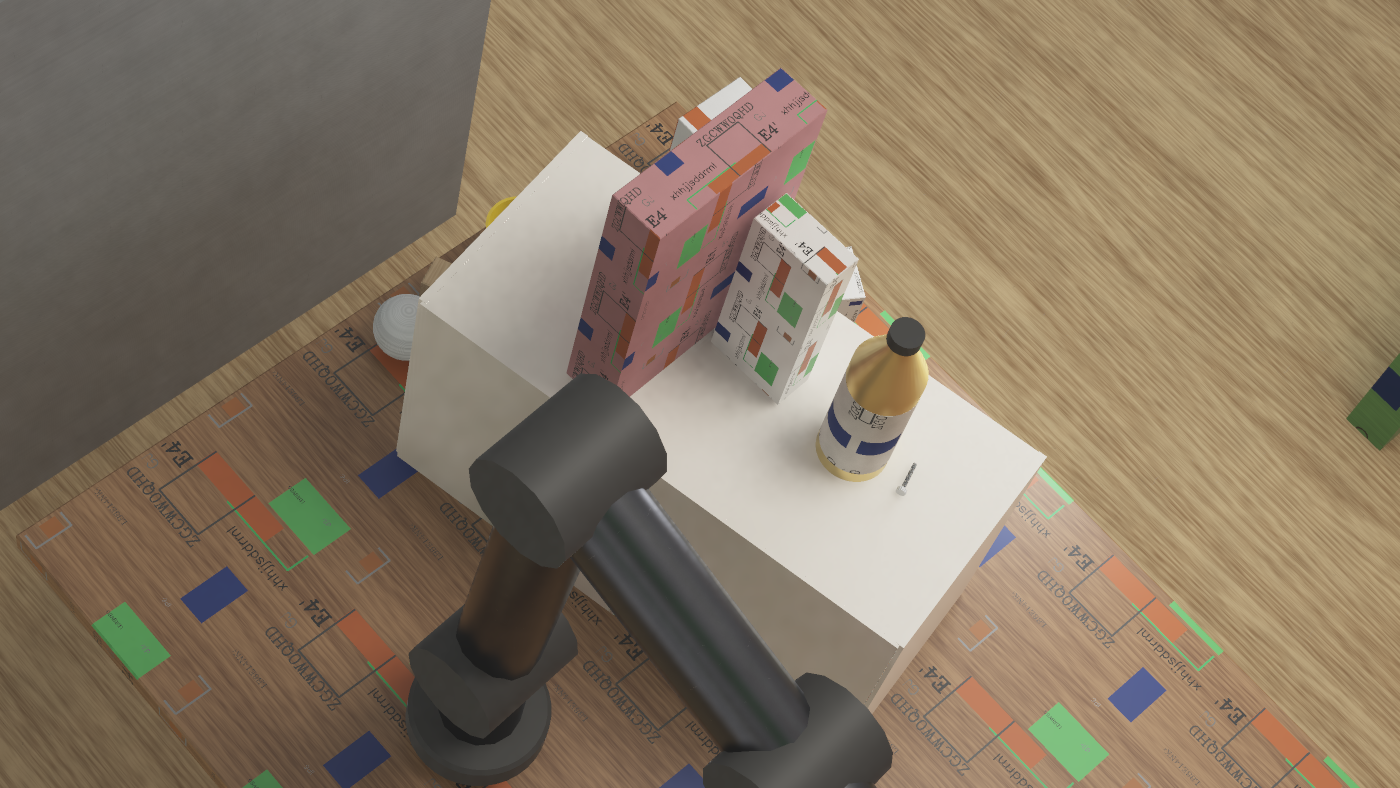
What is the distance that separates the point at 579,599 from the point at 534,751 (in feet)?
0.589

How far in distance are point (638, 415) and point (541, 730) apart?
0.561m

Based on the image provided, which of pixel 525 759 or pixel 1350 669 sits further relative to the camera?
pixel 1350 669

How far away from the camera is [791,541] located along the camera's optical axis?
2226 millimetres

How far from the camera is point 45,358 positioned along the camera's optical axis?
113.59 inches

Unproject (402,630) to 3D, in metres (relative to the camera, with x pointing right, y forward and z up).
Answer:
(-0.283, 2.440, -0.225)

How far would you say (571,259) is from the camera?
2327 millimetres

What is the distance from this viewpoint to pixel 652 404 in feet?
7.442

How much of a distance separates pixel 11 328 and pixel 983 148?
1.444 metres

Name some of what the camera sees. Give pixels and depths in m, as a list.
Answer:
- box [783, 298]: 2.175 m

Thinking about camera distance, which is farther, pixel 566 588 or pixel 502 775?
pixel 502 775

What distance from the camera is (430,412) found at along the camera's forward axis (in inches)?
95.16

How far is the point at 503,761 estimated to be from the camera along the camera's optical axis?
2357 mm

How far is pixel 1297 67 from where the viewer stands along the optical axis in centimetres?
378.6

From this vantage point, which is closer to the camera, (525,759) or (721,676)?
(721,676)

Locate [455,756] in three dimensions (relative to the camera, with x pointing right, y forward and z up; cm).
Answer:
(-22.4, 235.1, -33.2)

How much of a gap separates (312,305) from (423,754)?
106.5 centimetres

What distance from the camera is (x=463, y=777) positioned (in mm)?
2357
